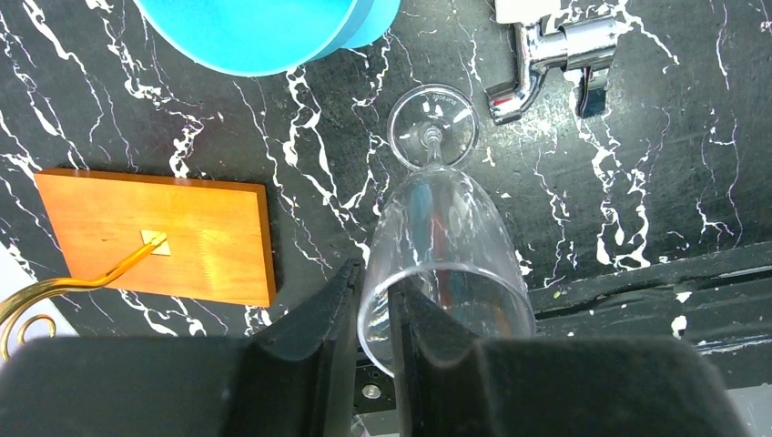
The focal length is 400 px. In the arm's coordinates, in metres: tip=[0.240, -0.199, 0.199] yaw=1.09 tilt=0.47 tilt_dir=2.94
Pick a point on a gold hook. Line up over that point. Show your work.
Gold hook: at (46, 289)
Spot straight below the gripper: (406, 151)
Gap right in the picture: about -0.225 m
Gap up in the picture: about -0.069 m
Picture right, in the arm's axes = (cos(yaw), sin(yaw)) = (cos(1.09), sin(1.09)) = (0.462, 0.887)
Picture up, in the arm's axes = (-sin(yaw), cos(yaw)) = (-0.887, 0.462)
Move = gap right * picture right + gap up * picture up = -0.225 * (0.462, 0.887) + (-0.069) * (-0.887, 0.462) = (-0.043, -0.231) m
New position = tip + move = (0.240, -0.199) + (-0.043, -0.231) = (0.197, -0.430) m
Length of the move = sqrt((-0.043)^2 + (-0.231)^2) = 0.235 m
Lined up before moving (within 0.02 m)? 0.235 >= 0.02, so no
